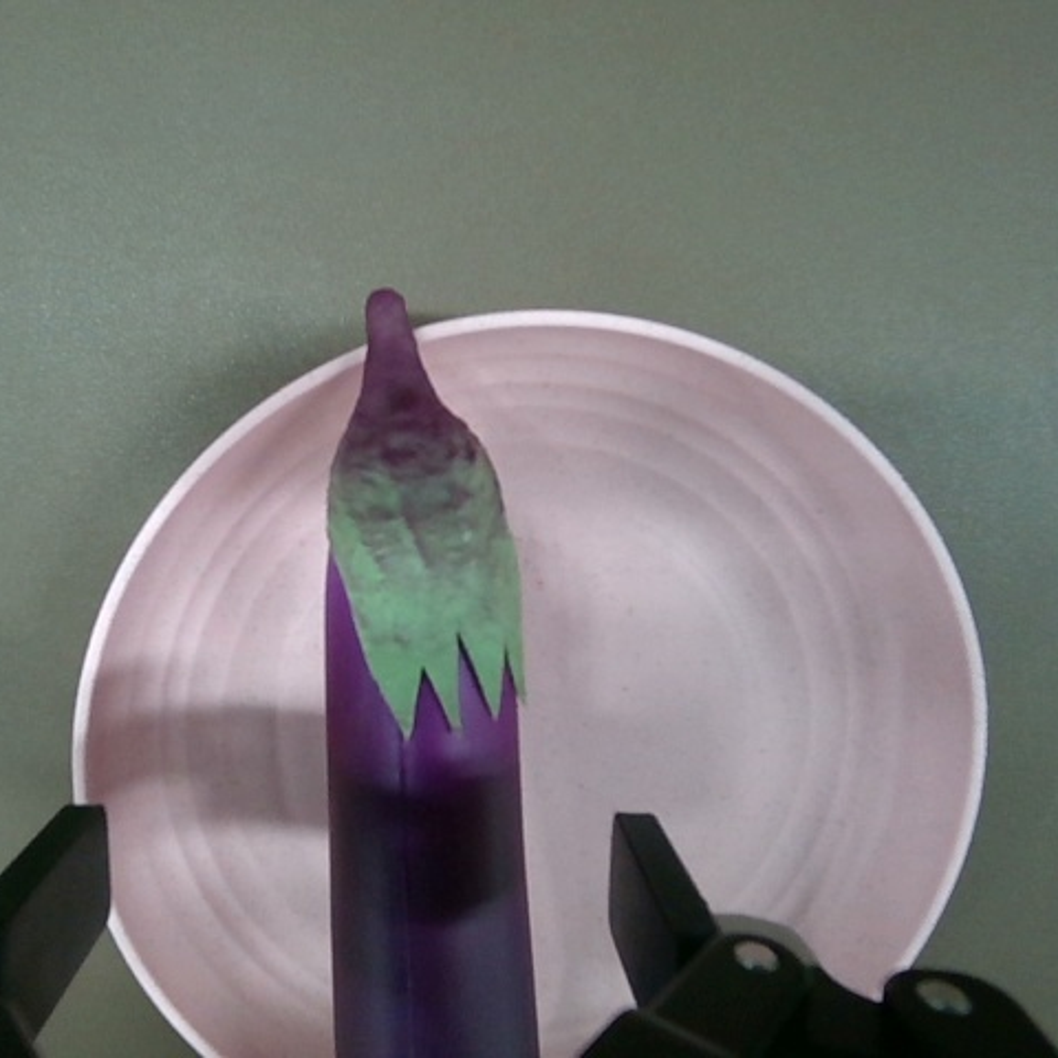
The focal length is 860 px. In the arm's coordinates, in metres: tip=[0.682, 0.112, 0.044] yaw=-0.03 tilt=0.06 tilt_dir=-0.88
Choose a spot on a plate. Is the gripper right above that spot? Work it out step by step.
Plate: pixel (752, 655)
Where the gripper would land: (361, 861)
Offset right in the picture: about 0.092 m
Offset up in the picture: about 0.027 m
Picture right, in the arm's axes = (cos(yaw), sin(yaw)) = (cos(-0.03), sin(-0.03)) = (1.000, -0.030)
Picture up, in the arm's axes = (-sin(yaw), cos(yaw)) = (0.030, 1.000)
Move = offset right * picture right + offset up * picture up = 0.092 * (1.000, -0.030) + 0.027 * (0.030, 1.000) = (0.093, 0.024) m
Goal = tip + move = (0.682, 0.112) + (0.093, 0.024) = (0.775, 0.136) m
Distance to move = sqrt(0.093^2 + 0.024^2) = 0.096 m
Lined up (within 0.02 m)? 0.096 >= 0.02, so no
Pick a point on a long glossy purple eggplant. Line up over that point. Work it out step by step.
Long glossy purple eggplant: pixel (435, 981)
Where the gripper would land: (361, 861)
Offset right in the picture: about 0.013 m
Offset up in the picture: about -0.014 m
Picture right, in the arm's axes = (cos(yaw), sin(yaw)) = (cos(-0.03), sin(-0.03)) = (1.000, -0.030)
Picture up, in the arm's axes = (-sin(yaw), cos(yaw)) = (0.030, 1.000)
Move = offset right * picture right + offset up * picture up = 0.013 * (1.000, -0.030) + (-0.014) * (0.030, 1.000) = (0.013, -0.014) m
Goal = tip + move = (0.682, 0.112) + (0.013, -0.014) = (0.695, 0.098) m
Distance to move = sqrt(0.013^2 + (-0.014)^2) = 0.019 m
Lined up to begin with (within 0.02 m)? 0.019 < 0.02, so yes
